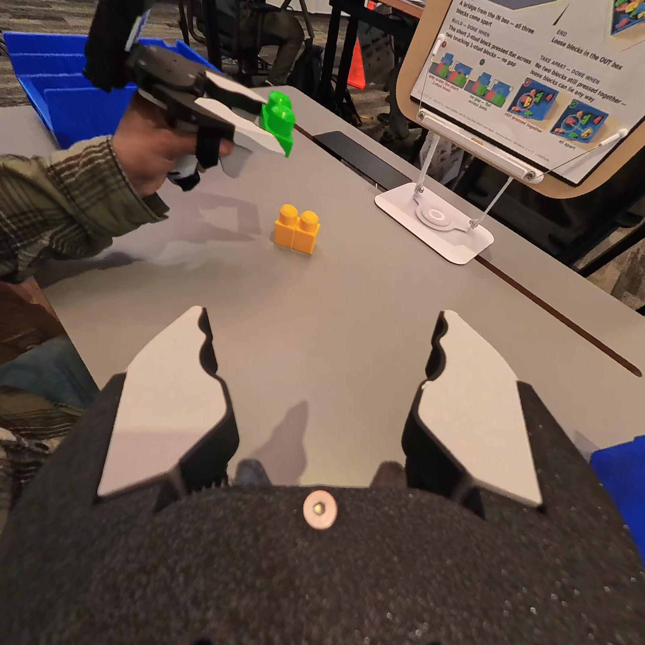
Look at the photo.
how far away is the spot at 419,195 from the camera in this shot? Approx. 23.3 in
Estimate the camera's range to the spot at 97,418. Approx. 2.7 in
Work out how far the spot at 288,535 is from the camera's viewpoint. Approx. 1.8 in
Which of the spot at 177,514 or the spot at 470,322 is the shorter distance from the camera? The spot at 177,514
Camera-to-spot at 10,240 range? Approx. 10.5 in
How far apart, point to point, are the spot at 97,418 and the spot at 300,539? Approx. 2.3 in
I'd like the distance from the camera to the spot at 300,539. Approx. 1.8 in
